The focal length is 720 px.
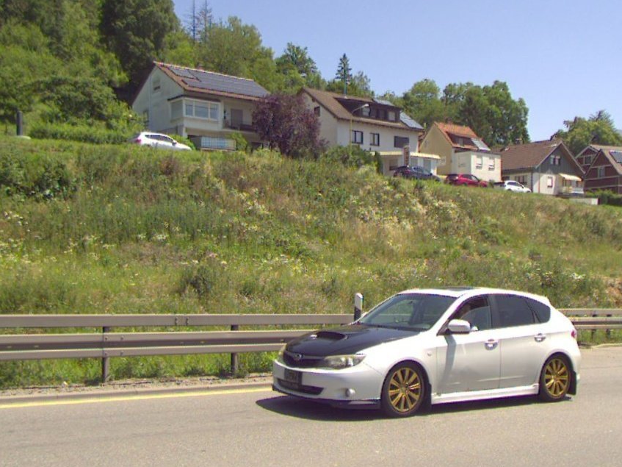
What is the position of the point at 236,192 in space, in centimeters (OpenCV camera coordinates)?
(-356, -185, 3412)

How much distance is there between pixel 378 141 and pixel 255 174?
4465 centimetres

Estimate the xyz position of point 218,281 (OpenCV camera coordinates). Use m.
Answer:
(-2.19, 1.08, 16.92)

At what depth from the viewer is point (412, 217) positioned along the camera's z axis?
42.9m

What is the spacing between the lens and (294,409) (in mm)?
8062

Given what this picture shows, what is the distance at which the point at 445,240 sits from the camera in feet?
118

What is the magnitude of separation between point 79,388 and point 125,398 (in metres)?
0.77

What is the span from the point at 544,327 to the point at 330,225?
25.2 m

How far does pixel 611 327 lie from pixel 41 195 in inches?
846

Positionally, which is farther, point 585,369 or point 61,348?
point 585,369

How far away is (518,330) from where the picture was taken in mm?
9279

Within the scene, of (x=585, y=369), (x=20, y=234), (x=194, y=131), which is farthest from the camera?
(x=194, y=131)

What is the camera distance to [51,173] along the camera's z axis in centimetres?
2908

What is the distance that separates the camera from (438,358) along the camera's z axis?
8.43 m

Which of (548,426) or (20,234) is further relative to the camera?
(20,234)

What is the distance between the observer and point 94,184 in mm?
29806

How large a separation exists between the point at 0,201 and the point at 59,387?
63.5 feet

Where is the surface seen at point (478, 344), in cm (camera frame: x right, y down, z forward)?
(201, 130, 883)

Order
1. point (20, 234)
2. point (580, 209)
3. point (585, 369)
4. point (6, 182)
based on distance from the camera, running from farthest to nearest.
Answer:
1. point (580, 209)
2. point (6, 182)
3. point (20, 234)
4. point (585, 369)

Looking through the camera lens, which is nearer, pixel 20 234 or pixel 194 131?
pixel 20 234

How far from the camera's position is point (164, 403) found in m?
7.92

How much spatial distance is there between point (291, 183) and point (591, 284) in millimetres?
16564

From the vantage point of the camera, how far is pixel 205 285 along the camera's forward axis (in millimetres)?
16535
